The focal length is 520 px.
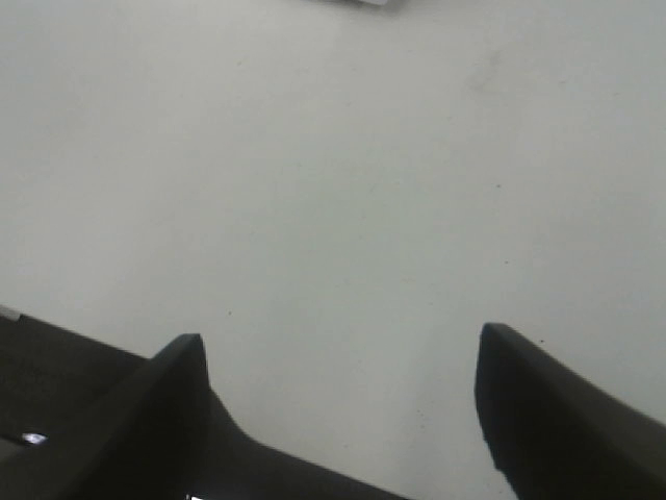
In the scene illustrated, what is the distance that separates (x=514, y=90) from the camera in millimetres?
405

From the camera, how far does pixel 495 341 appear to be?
110 millimetres

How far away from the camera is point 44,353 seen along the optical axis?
0.348m

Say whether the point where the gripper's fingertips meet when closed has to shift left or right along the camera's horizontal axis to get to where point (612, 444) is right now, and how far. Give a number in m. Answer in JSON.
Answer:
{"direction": "right", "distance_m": 0.038}

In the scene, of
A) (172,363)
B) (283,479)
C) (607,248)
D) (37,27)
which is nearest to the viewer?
(172,363)

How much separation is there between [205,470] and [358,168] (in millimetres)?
226

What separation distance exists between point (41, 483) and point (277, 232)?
31.0 centimetres

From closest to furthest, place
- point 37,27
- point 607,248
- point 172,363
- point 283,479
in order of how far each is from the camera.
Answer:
point 172,363
point 283,479
point 607,248
point 37,27

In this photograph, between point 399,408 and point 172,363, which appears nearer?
point 172,363

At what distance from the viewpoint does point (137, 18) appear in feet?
1.408

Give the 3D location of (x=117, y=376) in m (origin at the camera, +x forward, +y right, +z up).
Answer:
(0.342, -0.141, -0.095)

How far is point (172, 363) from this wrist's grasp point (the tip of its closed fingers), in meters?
0.038

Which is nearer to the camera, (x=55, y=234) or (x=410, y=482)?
(x=410, y=482)

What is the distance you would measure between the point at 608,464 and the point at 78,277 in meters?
0.369

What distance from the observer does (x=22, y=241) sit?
377 millimetres

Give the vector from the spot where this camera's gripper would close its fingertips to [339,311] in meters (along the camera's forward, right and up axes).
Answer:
(0.235, 0.004, -0.025)

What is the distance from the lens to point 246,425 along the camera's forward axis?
335mm

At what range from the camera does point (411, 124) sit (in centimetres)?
39.8

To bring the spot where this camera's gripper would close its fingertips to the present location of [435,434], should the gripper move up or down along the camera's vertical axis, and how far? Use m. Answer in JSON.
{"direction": "down", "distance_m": 0.098}

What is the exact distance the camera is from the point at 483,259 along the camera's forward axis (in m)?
0.365

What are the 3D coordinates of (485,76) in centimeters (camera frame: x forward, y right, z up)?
(40.9, 11.9, 12.0)

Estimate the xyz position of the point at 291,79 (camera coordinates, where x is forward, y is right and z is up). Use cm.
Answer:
(41.0, -3.3, 11.9)

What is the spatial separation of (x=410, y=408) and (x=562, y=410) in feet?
0.879

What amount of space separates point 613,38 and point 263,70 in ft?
0.915

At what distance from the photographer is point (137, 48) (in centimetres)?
42.1

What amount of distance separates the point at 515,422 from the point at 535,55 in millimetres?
380

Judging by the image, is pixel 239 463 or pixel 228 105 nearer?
pixel 239 463
